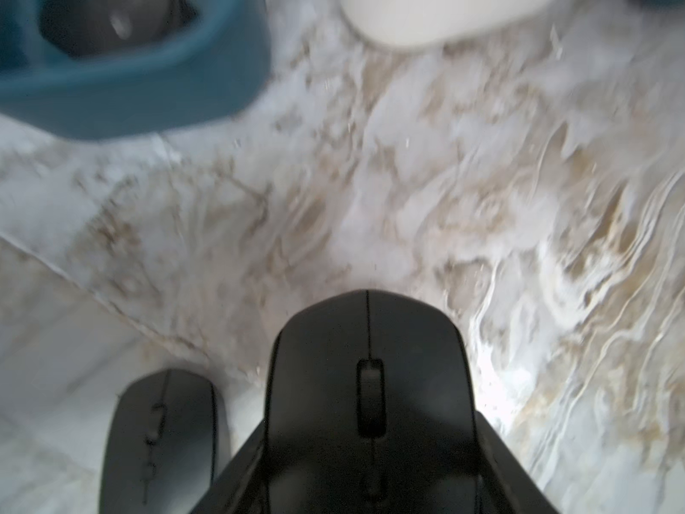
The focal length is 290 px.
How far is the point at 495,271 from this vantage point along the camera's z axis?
0.16 m

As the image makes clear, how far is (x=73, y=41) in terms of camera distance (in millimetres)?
148

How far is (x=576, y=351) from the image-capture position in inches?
6.21

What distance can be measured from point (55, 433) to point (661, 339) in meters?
0.35

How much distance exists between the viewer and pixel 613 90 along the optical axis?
16.7 cm

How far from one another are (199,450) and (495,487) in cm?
13.7

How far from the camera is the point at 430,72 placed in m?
0.17

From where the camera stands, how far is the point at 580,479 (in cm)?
15.3

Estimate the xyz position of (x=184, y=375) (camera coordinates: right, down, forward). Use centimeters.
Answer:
(-8.2, 5.8, 15.5)

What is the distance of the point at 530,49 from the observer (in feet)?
0.56

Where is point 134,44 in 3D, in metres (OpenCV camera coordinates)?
(-0.096, -0.093, 0.146)

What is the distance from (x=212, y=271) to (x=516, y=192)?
0.18 m

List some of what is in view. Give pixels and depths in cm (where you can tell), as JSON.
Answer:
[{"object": "white bin", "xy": [424, 22], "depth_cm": 16.9}, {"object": "teal bin", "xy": [135, 101], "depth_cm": 13.4}, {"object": "black mouse", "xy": [369, 356]}]

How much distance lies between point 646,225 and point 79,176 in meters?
0.33

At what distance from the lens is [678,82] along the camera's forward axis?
6.53 inches
